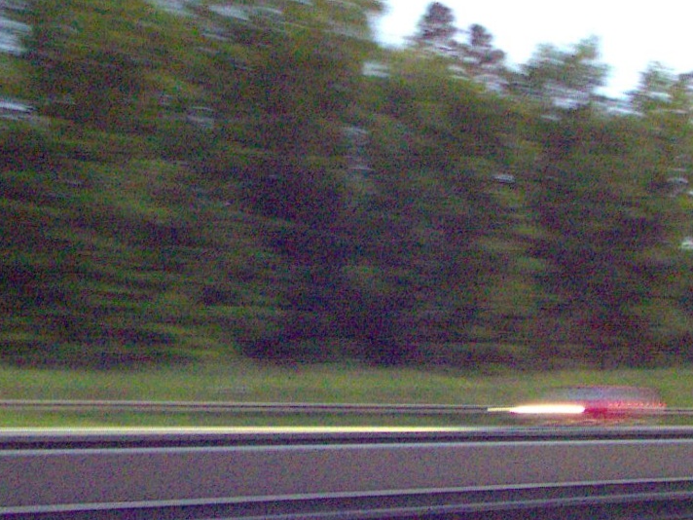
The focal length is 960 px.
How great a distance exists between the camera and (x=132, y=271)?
4109cm

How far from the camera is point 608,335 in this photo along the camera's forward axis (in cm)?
5060

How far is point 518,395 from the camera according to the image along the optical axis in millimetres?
39428

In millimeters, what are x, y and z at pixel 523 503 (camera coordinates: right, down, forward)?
(1171, 1539, 6174)

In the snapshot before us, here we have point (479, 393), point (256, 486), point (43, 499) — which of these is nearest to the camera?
point (43, 499)

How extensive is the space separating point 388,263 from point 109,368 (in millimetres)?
13909

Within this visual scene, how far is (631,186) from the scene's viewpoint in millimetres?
48115

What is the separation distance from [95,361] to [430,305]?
15705 mm

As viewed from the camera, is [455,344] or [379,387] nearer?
[379,387]

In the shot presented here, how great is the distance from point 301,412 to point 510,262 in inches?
564

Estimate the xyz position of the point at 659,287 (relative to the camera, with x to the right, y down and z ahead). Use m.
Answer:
(18.07, 1.58, 55.41)

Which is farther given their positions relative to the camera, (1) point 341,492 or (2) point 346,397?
(2) point 346,397

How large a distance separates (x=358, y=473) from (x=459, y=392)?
3448 cm

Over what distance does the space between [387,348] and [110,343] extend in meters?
15.0

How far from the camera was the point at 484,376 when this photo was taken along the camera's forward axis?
45495mm

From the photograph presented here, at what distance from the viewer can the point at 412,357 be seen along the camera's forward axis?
45.5m

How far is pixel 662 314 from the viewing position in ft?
164

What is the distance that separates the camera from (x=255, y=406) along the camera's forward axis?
32.2m

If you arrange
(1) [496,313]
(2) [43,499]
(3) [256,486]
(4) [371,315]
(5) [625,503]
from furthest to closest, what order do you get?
(4) [371,315] > (1) [496,313] > (5) [625,503] > (3) [256,486] > (2) [43,499]

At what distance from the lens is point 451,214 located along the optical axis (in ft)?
146

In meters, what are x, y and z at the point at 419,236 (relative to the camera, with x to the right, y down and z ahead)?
(3.37, -1.00, 44.72)

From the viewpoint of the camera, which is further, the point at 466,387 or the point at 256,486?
the point at 466,387

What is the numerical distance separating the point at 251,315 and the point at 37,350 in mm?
9059
